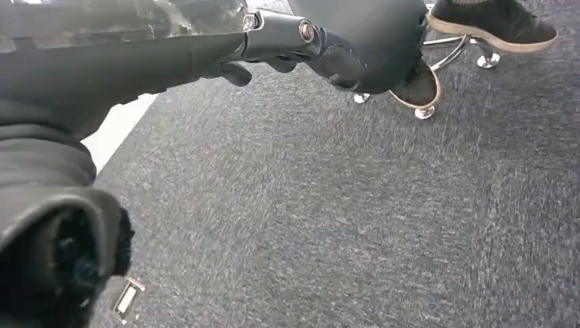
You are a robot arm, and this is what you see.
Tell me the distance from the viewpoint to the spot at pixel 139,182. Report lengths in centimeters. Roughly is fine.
That's 131 cm.
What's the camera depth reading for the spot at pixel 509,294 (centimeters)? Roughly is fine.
Its depth is about 47 cm.
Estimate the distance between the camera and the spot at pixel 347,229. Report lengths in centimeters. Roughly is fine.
The camera is 68 cm from the spot at pixel 347,229.
